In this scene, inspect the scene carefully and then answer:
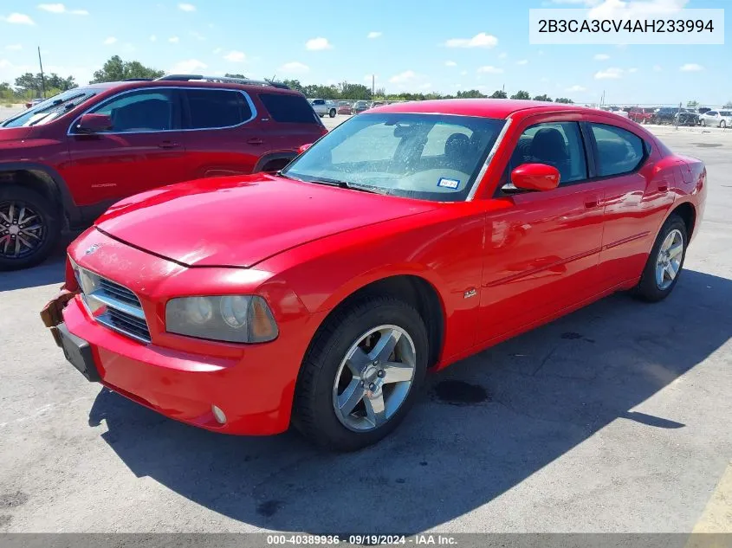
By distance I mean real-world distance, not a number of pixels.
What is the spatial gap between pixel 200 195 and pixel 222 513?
5.96 ft

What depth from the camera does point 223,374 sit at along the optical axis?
2.42 metres

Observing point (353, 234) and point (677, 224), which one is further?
point (677, 224)

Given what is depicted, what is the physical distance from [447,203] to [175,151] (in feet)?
13.8

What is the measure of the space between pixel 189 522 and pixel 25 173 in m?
4.76

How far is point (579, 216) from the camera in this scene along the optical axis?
3908 millimetres

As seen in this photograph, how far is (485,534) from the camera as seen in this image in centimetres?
244

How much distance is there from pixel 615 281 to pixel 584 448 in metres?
1.88

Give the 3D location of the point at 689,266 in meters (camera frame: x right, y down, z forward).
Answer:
(3.53, -0.09, 6.58)

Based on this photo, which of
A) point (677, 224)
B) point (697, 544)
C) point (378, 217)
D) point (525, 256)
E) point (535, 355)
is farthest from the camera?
point (677, 224)

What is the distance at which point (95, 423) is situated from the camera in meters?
3.16

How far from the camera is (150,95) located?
21.3ft

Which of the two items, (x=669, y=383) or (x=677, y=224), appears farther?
(x=677, y=224)

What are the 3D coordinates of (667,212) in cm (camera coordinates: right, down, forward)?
(247, -50, 495)

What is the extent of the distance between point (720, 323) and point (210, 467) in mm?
4185

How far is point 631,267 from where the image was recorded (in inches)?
185

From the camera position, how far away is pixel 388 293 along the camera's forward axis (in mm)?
2984

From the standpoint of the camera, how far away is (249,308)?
2.43 m

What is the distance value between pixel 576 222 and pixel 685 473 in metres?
1.64

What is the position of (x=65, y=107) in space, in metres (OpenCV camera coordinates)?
(-3.07, -1.70, 6.15)

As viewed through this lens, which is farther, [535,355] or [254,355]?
[535,355]

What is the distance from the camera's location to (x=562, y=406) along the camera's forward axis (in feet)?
11.5

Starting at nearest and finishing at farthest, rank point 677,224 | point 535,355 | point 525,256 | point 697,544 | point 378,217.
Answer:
point 697,544 < point 378,217 < point 525,256 < point 535,355 < point 677,224
